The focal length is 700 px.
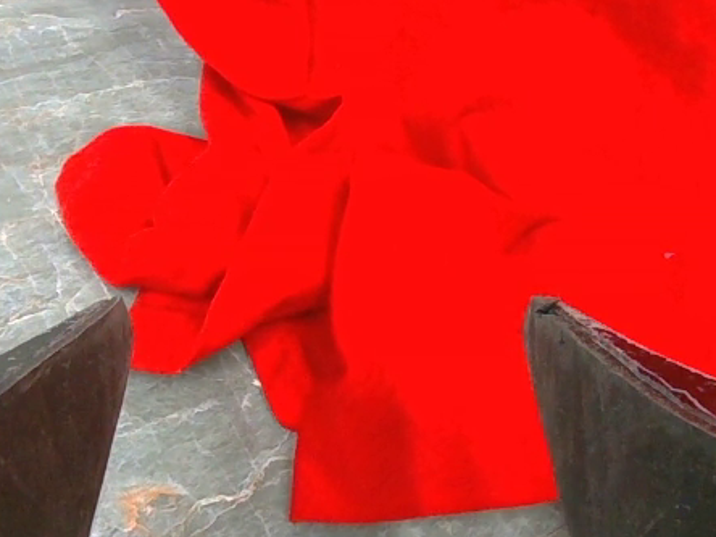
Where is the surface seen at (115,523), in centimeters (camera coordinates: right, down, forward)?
(-7.2, 7.5, 20.6)

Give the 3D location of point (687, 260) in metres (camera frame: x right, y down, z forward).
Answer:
(0.114, -0.003, 0.244)

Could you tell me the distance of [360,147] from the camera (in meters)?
0.26

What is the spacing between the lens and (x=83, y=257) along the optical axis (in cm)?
25.7

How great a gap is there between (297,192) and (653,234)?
5.04 inches

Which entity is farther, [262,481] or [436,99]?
[436,99]

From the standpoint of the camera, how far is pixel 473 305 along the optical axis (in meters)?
0.23

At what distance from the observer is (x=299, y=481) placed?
0.720 feet

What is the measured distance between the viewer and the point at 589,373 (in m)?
0.12

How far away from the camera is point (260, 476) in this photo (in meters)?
0.23

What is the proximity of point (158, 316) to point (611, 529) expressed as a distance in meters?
0.17

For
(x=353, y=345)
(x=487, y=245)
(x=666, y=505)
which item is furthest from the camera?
(x=487, y=245)

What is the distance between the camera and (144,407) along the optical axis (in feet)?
0.75

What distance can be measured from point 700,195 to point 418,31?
0.424ft

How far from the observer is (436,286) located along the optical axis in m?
0.23

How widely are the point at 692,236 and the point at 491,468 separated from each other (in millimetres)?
109

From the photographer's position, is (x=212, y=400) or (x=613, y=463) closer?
(x=613, y=463)

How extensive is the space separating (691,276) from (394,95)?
0.13 m

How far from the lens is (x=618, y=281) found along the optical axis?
9.67 inches

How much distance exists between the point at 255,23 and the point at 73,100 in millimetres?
90

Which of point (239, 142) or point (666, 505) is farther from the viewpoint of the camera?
point (239, 142)

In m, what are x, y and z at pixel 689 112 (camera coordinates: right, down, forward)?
(0.116, -0.055, 0.245)

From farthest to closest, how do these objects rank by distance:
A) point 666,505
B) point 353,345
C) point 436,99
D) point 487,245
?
point 436,99 → point 487,245 → point 353,345 → point 666,505
